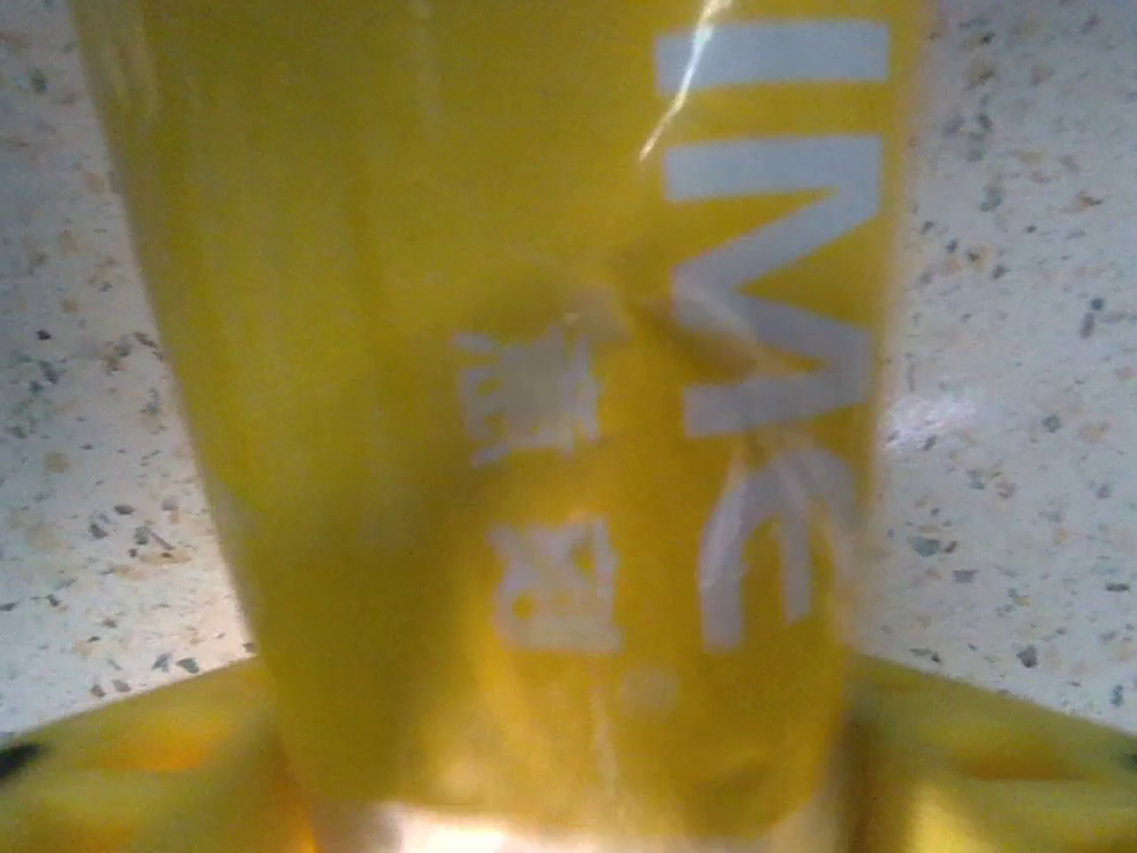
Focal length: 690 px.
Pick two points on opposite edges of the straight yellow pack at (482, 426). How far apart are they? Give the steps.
Actual size ≈ 8.3 cm
Opposite edges: (190, 426), (873, 426)
Size in the image = 873 − 190 = 683 px
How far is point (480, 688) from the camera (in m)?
0.064
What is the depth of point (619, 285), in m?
0.067
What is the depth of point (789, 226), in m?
0.072
